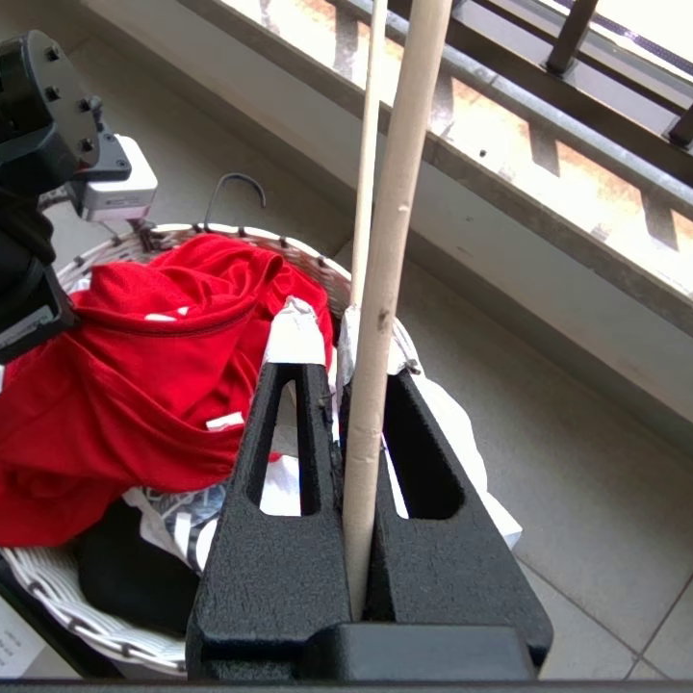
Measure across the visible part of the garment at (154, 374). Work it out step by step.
Real span: about 29.3 cm
Opposite edges: (15, 545), (258, 248)
Span in pixels = sqrt((258 - 15)^2 + (545 - 248)^2) = 384 px
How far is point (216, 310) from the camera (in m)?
0.443
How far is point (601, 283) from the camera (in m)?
0.627
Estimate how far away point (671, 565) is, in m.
0.733
